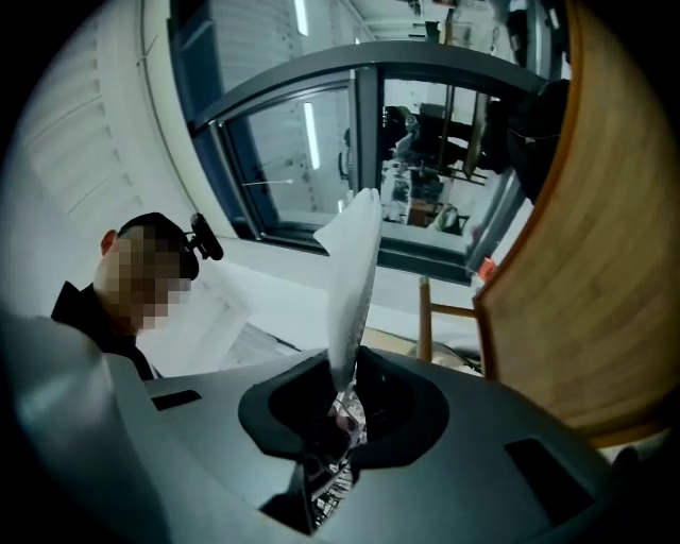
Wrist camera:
How far does the camera sit from the spot at x=228, y=278, in millimeters? Tell me briefly. -> Looking through the camera, the spot at x=228, y=278 is about 1366 millimeters away.
How far does the camera sit from the spot at x=372, y=125, in millimeters? Tell me briefly. -> Looking through the camera, the spot at x=372, y=125 is about 442 millimeters away.
How far does the camera sit from the spot at x=230, y=322, in millimeters? Tell me briefly. -> Looking through the camera, the spot at x=230, y=322 is about 1909 millimeters away.
How far does the camera sit from the spot at x=378, y=311, in millimeters? Tell me briefly. -> Looking through the camera, the spot at x=378, y=311 is about 794 millimeters away.
How far does the camera sit from the spot at x=240, y=242, in millimeters? Tell me briefly. -> Looking through the camera, the spot at x=240, y=242 is about 1177 millimeters away.
